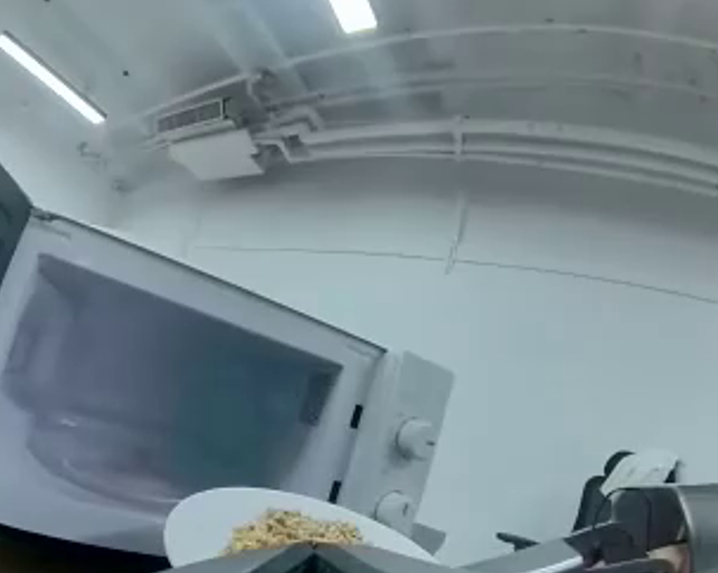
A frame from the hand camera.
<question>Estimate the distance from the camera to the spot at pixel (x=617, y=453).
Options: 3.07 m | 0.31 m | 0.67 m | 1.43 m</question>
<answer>1.43 m</answer>
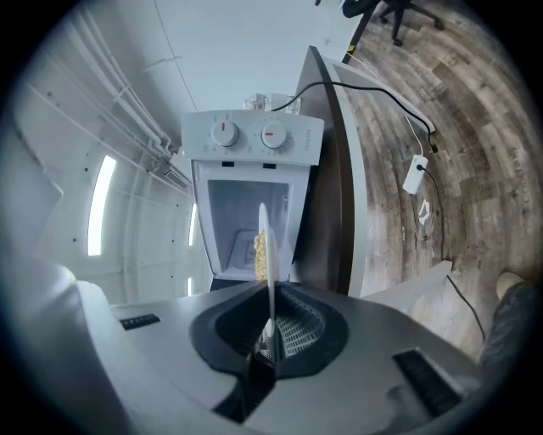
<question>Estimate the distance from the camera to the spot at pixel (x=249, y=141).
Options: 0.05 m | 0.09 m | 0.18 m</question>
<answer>0.18 m</answer>
